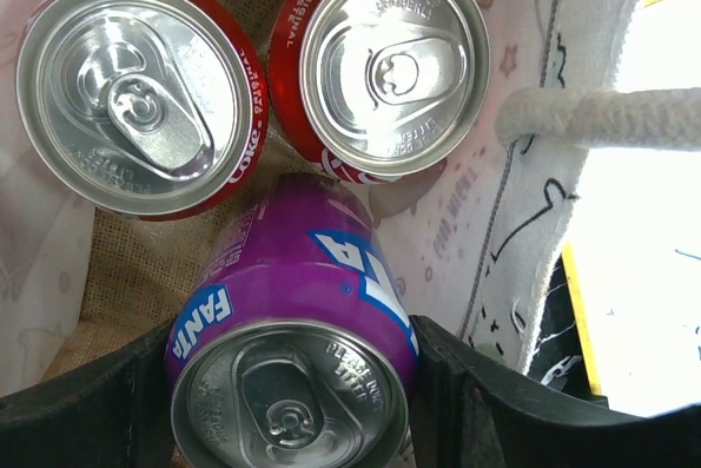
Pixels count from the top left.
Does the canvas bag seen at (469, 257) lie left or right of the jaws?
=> Right.
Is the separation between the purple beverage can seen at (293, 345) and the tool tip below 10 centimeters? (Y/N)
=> Y.
